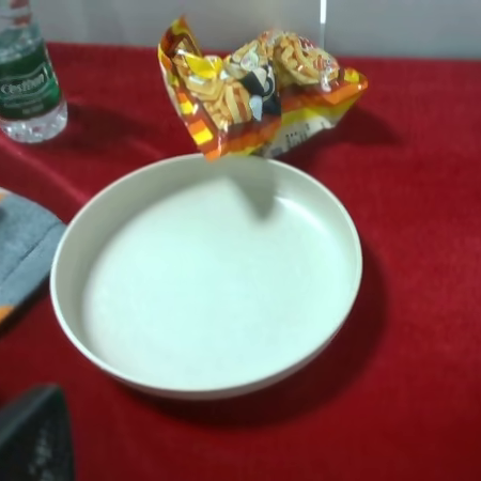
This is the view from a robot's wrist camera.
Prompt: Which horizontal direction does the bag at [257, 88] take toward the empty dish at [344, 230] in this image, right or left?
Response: Right

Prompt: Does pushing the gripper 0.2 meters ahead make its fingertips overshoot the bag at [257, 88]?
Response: No

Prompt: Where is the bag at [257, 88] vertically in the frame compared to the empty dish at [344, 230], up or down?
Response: Up

